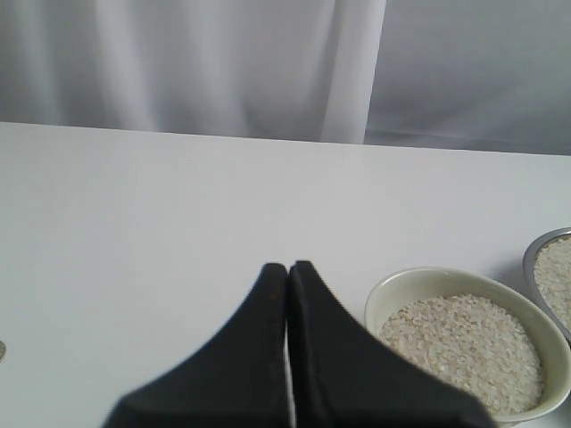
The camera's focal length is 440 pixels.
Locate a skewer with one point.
Can't see any skewer
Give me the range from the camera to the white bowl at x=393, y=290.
33.7 centimeters
